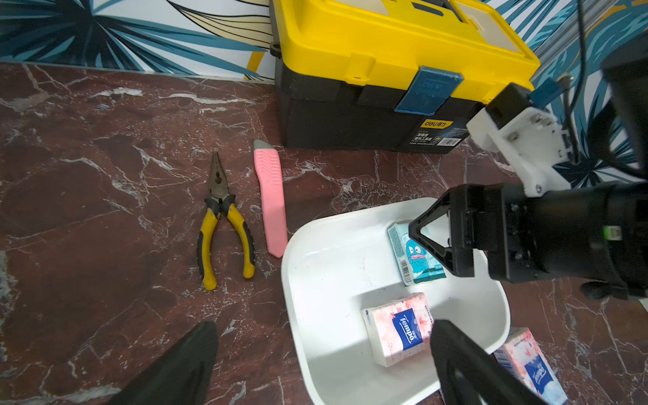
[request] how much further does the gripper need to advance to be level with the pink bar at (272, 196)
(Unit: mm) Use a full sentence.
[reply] Projected onto the approach axis, the distance from the fingertips to the pink bar at (272, 196) comes to 202 millimeters.
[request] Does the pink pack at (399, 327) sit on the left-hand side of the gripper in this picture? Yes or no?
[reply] no
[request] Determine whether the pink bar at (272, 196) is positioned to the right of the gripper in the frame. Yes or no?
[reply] no
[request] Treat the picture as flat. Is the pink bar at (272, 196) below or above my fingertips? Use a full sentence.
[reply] The pink bar at (272, 196) appears above the fingertips in the picture.
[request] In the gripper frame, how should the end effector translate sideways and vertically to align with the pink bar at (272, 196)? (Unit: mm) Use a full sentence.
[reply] The in-plane displacement from the gripper axis to the pink bar at (272, 196) amounts to 66 millimeters left and 38 millimeters down.
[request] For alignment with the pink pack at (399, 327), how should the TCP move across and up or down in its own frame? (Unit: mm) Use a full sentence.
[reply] The sideways and vertical offset from the gripper's axis to the pink pack at (399, 327) is 81 millimeters right and 135 millimeters down.
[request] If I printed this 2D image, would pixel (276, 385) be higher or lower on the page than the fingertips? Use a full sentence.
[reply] In the 2D image, pixel (276, 385) appears lower than the fingertips.
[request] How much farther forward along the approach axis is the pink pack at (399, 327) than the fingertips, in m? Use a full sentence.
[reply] Depth-wise, along the approach, the pink pack at (399, 327) lies in front of the fingers by 0.098 meters.
